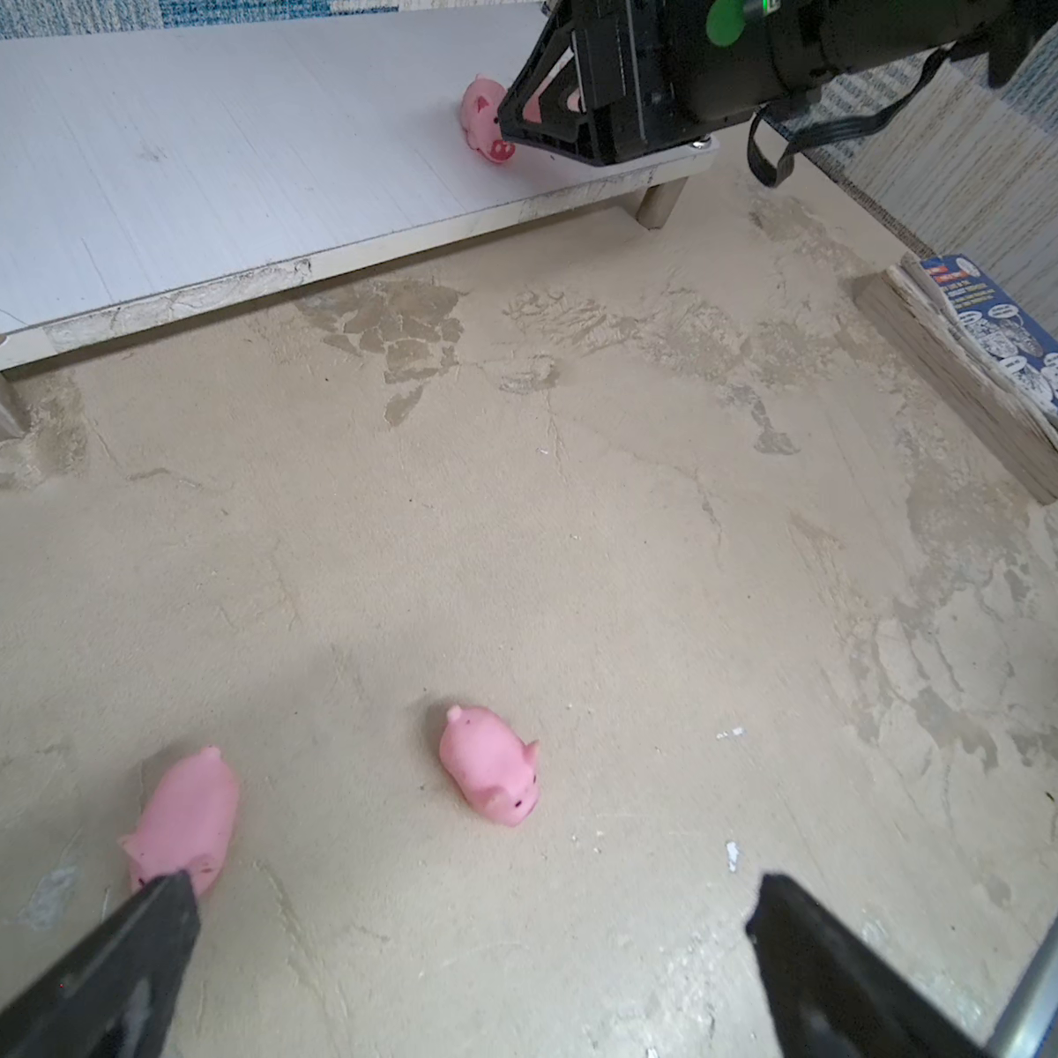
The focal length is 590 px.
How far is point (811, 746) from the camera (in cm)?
29.3
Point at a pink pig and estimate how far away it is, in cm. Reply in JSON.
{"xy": [487, 758], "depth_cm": 23.3}
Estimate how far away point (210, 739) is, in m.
0.24
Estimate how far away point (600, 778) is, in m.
0.26
